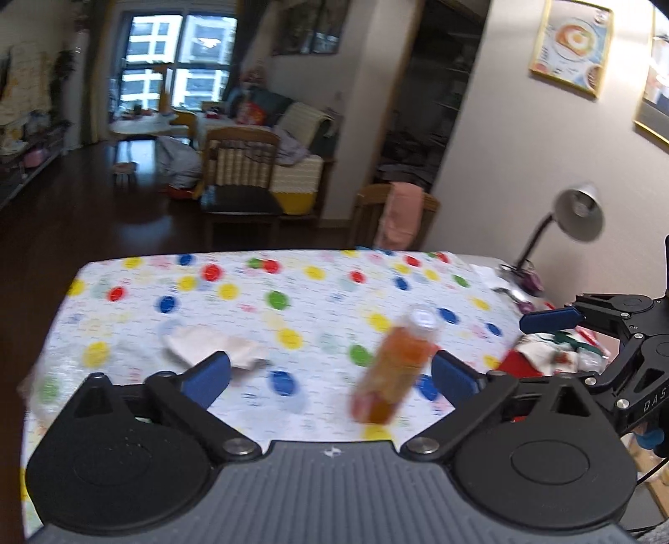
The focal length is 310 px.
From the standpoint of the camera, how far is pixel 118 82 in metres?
3.037

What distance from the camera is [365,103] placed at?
1.919m

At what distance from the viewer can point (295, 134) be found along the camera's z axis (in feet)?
6.800

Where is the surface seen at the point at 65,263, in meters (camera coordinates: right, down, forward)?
(-1.627, -0.086, 1.397)

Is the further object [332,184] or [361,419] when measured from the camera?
[332,184]

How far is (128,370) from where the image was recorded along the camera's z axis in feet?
1.179

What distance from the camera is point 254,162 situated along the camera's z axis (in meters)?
1.733

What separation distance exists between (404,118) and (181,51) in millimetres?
3290

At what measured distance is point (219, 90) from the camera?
149.45 inches

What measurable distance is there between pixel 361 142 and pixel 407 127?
1.808 metres

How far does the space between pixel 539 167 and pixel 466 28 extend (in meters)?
2.290

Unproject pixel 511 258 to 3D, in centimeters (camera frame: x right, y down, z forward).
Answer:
(65.3, -6.9, 100.7)

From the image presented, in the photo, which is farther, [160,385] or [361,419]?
[361,419]

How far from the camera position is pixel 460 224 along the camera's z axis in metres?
1.212

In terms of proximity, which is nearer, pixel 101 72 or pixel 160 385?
pixel 160 385

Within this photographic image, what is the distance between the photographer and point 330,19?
77.15 inches

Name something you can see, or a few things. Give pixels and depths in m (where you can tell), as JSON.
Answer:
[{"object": "orange bottle", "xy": [397, 369], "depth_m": 0.329}, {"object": "crumpled white cloth", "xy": [210, 347]}, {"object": "polka-dot tablecloth", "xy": [317, 301], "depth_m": 0.583}, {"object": "desk lamp", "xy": [577, 213], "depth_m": 0.547}]

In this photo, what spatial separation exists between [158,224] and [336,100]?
156.4 cm
